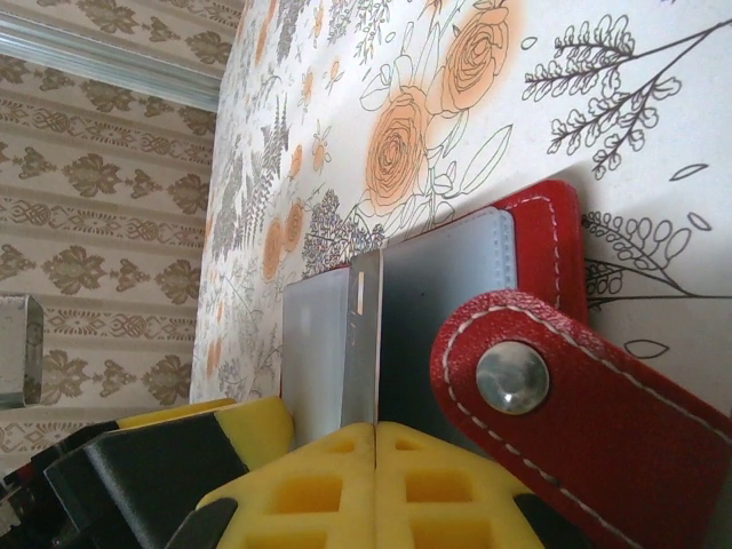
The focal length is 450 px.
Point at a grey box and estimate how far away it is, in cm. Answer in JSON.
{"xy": [21, 313], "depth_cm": 16.2}
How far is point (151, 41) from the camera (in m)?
0.634
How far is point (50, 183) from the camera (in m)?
0.608
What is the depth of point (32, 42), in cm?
61.5
